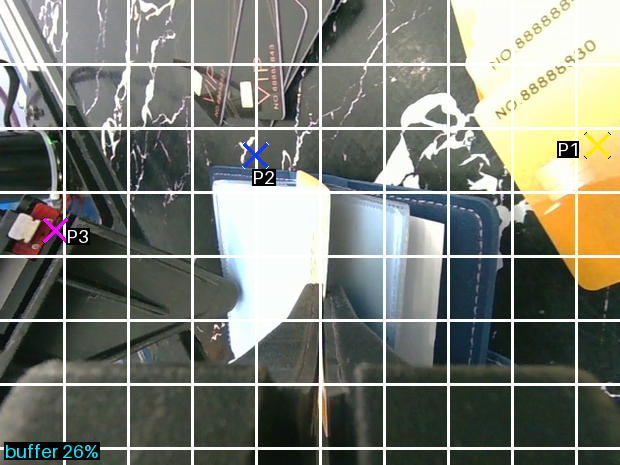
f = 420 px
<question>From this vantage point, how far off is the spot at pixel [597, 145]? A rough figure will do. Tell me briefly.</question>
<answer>I'd say 0.09 m.</answer>
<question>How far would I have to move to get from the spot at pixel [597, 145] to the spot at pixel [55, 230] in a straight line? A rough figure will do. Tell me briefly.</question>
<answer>It's about 0.17 m.</answer>
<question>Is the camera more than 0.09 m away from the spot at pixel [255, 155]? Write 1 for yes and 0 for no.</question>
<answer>1</answer>
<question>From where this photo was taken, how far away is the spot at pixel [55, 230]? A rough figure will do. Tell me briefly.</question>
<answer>That's 0.16 m.</answer>
